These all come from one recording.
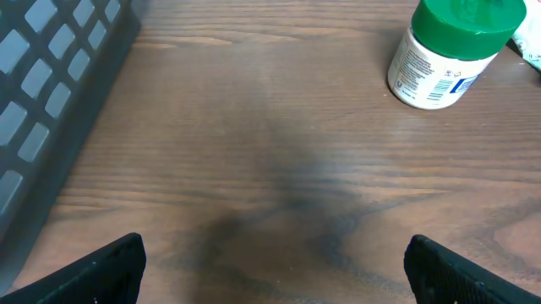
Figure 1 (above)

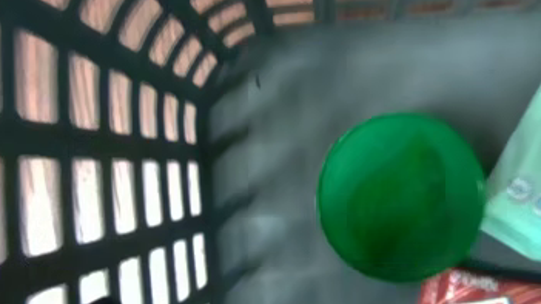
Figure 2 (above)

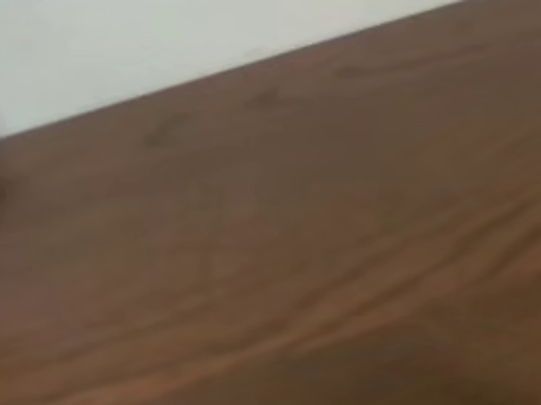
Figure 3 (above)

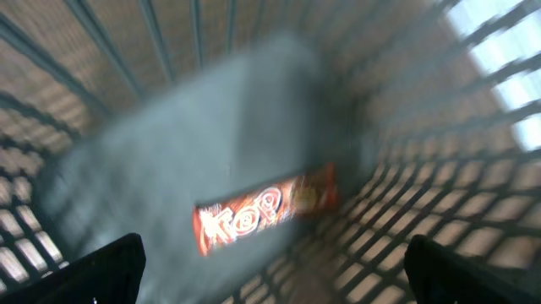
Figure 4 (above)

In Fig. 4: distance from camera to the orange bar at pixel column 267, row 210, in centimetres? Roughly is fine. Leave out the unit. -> 32
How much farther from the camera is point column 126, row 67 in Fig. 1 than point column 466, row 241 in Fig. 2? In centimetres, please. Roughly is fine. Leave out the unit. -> 10
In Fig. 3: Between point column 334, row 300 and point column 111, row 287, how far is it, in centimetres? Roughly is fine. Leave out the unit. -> 13
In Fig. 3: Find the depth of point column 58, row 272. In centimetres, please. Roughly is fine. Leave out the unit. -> 41
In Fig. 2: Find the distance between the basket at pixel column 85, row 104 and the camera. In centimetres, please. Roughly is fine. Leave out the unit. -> 17
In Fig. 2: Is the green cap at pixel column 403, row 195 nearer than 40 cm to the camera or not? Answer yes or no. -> yes
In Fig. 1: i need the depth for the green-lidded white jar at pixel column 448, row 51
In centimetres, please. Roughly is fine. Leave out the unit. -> 19
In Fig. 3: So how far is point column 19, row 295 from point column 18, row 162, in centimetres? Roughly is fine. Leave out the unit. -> 17
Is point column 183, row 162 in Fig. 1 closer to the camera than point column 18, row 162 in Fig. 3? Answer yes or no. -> yes
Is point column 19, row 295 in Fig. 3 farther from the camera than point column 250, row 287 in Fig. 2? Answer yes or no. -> yes
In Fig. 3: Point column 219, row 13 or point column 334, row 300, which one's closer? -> point column 334, row 300
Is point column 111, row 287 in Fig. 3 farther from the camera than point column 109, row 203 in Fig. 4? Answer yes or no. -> yes
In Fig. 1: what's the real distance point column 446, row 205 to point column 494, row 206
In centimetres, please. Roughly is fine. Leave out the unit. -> 4
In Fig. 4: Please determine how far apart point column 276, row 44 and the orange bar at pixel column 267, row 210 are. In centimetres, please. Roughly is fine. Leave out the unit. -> 21
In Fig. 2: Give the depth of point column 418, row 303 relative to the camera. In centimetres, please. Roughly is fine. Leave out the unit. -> 26
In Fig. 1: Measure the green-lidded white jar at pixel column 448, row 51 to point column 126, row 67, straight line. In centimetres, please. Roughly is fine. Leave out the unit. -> 29
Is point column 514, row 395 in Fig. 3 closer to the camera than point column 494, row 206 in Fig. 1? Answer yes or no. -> no
